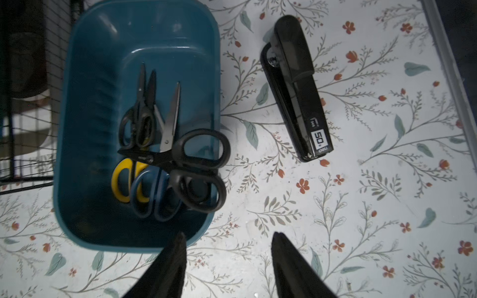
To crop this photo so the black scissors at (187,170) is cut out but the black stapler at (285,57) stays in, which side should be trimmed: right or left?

left

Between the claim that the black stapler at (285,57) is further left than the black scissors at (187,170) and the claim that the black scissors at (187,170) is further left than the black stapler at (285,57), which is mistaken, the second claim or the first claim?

the first claim

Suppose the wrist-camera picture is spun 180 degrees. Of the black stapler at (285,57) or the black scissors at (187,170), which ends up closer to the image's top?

the black scissors

